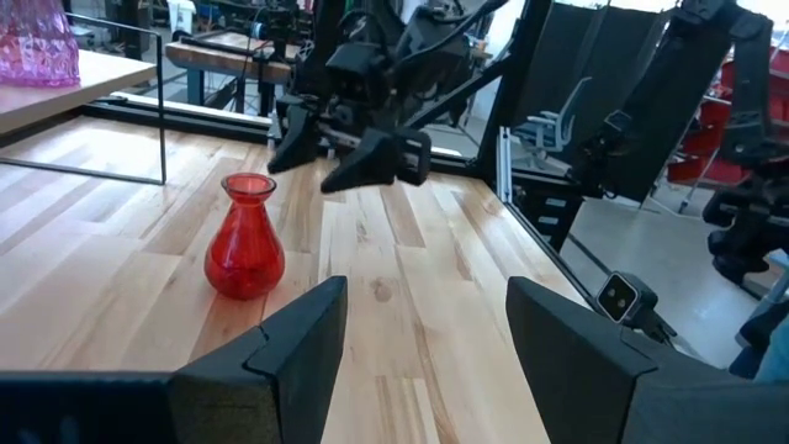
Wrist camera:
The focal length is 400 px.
**Horizontal and vertical move so the jaws point at the pink vase located at (x=40, y=51)?**
Left 26.8 cm; up 7.6 cm.

**Tell me if the red vase located at (x=244, y=257) is further right than the fingers.**
No.

**what's the forward distance to the red vase located at (x=244, y=257) from the fingertips along the gripper's axis**
21.0 cm.

